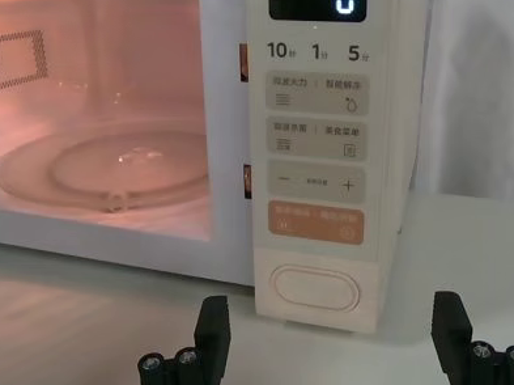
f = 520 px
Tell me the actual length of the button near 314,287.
roughly 5.6cm

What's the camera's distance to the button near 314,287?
roughly 32.9cm

